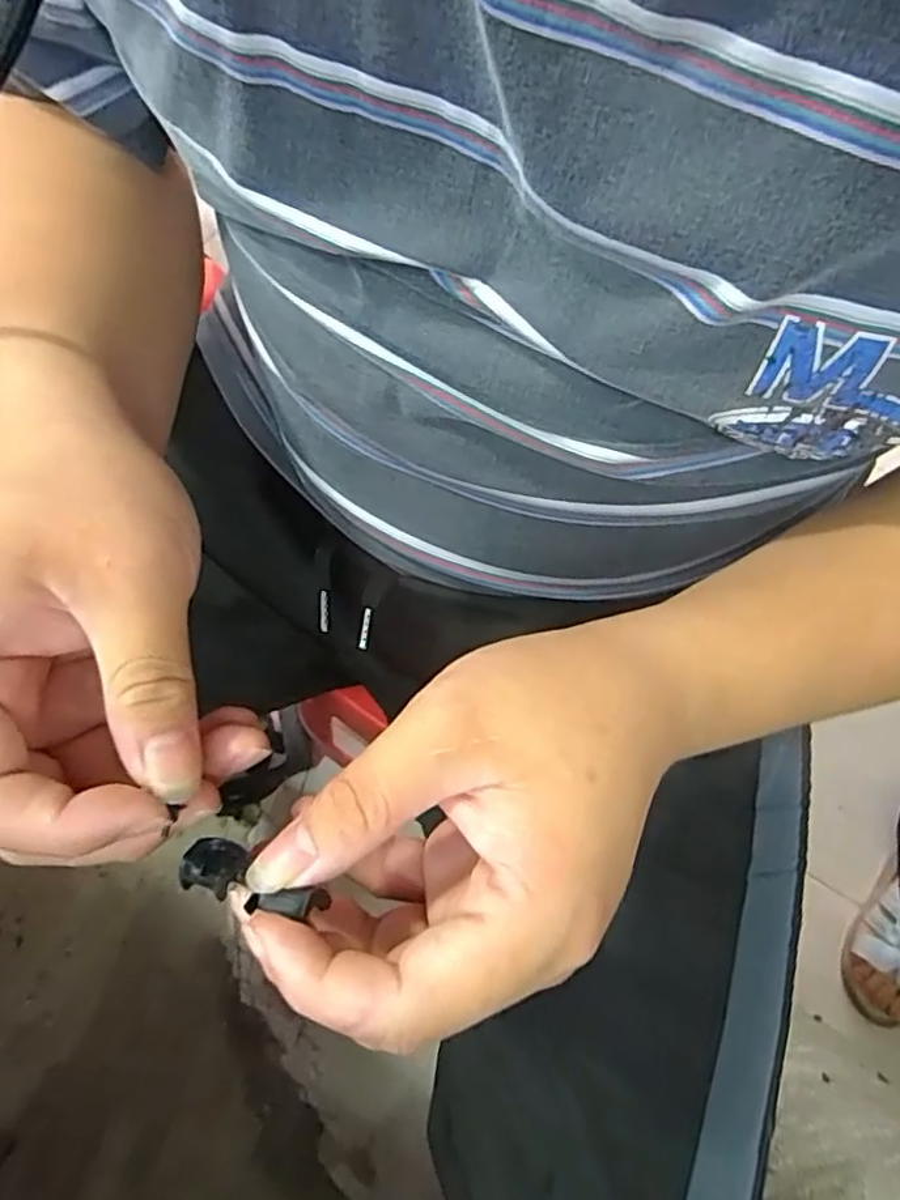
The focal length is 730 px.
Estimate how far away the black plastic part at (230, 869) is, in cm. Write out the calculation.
Edge pixels: (183, 854), (325, 909)
Physical size ≈ 4.0 cm
Apparent size = √((325 - 183)² + (909 - 854)²) = 152 px
Distance from the camera = focal length · physical size / apparent size = 730 · 4.0 / 152 = 19.2 cm
